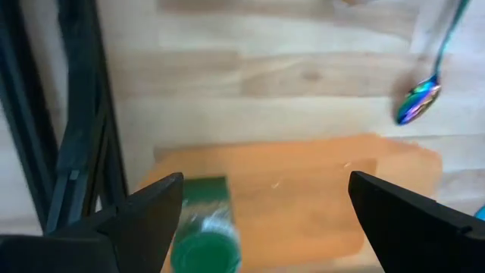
Q1. Is the gripper to the left of the green lid near 206,251 in the image?
A1. No.

Q2. How far away along the pointing direction is the black frame rail near 74,175 from the gripper fingertips? No need to be exact.
A2. 50 mm.

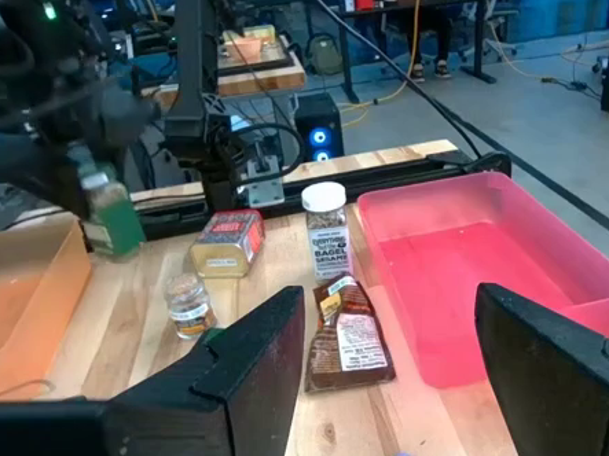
Q3. Is the gripper to the left of the brown packet near 348,360 in the image?
A3. No.

Q4. How far away along the pointing direction is the brown packet near 348,360 from the gripper fingertips? No need to be exact.
A4. 248 mm.

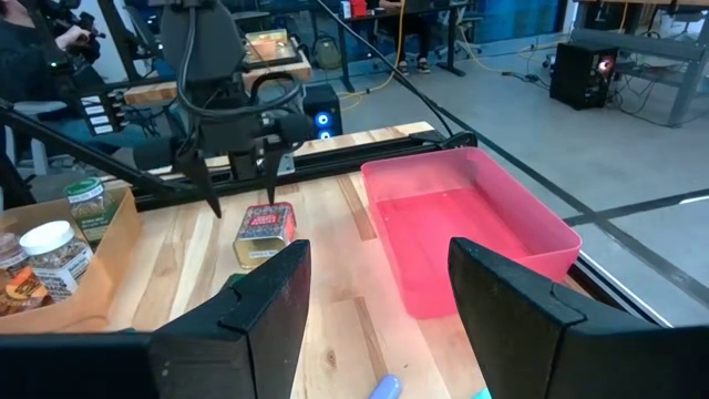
Q5. Is the gripper to the left of the small tin near 267,231 in the image?
A5. No.

Q6. How far away along the pointing direction is the jar near 60,253 from the gripper fingertips? No need to be exact.
A6. 245 mm.

